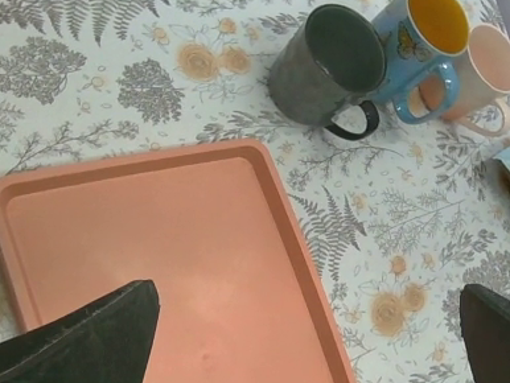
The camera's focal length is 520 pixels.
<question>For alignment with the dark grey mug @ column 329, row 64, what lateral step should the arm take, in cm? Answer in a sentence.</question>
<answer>The lateral offset of the dark grey mug @ column 329, row 64 from the gripper fingertips is 1.5 cm to the right.</answer>
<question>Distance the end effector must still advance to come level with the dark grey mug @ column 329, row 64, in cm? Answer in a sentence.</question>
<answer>Ignoring sideways offset, the dark grey mug @ column 329, row 64 is ahead of the fingertips along the approach axis by 34.4 cm.</answer>
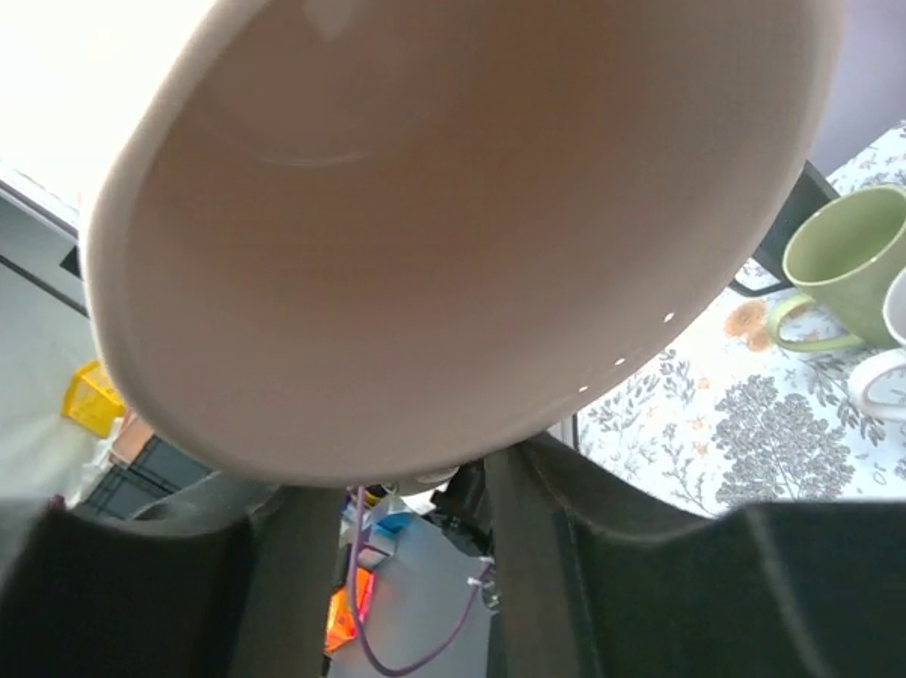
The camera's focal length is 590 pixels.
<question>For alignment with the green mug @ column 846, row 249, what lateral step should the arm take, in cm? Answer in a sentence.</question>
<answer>The lateral offset of the green mug @ column 846, row 249 from the gripper fingertips is 31.7 cm to the right.</answer>
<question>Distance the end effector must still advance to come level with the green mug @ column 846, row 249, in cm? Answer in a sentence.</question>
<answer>Ignoring sideways offset, the green mug @ column 846, row 249 is ahead of the fingertips along the approach axis by 24.5 cm.</answer>
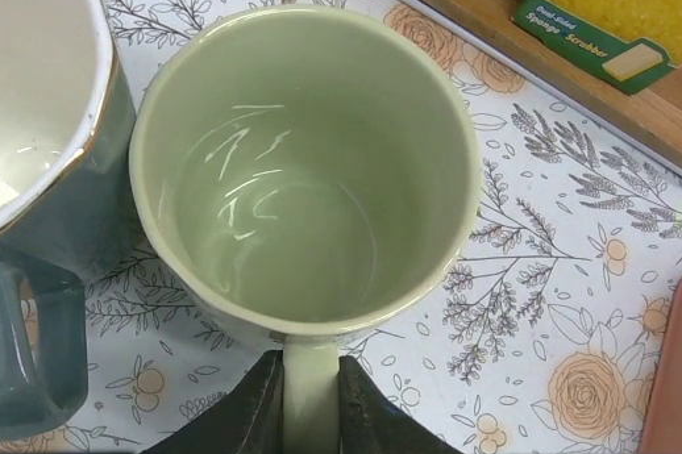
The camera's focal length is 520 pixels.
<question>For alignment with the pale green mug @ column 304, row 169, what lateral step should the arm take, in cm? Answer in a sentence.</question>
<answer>The lateral offset of the pale green mug from the gripper fingertips is 0.3 cm to the left.</answer>
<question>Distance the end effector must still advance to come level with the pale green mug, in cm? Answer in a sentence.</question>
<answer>Ignoring sideways offset, the pale green mug is ahead of the fingertips along the approach axis by 6.7 cm.</answer>
